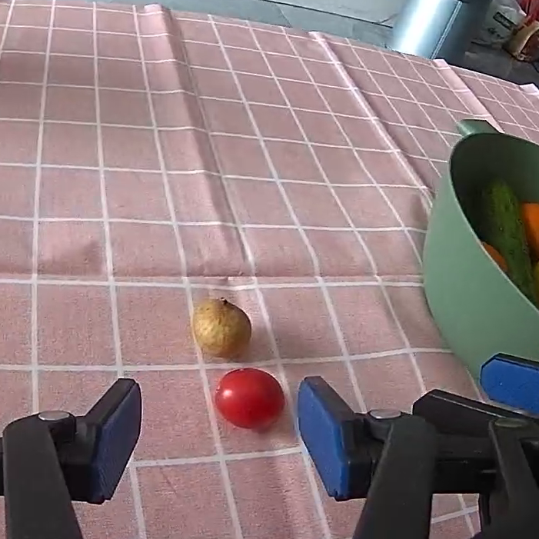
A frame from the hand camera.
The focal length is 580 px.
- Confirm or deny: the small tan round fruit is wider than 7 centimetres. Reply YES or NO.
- NO.
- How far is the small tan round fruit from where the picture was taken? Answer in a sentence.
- The depth is 25.4 centimetres.
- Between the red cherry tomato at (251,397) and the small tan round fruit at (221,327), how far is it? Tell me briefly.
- Roughly 3.6 centimetres.
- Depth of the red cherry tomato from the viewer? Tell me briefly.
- Maybe 23.4 centimetres.
